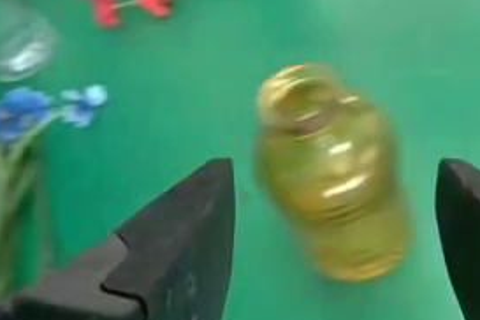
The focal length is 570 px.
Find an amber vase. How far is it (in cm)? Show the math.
Position in the image: (324, 141)
Edges: (262, 184), (396, 162)
Size in pixels = √((396 - 262)² + (184 - 162)²) = 136 px
Actual size ≈ 5.9 cm
Distance from the camera = focal length · actual size / size in pixels = 570 · 5.9 / 136 = 24.7 cm
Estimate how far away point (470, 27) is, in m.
0.39
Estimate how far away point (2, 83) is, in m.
0.49
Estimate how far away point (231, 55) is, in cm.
43.4
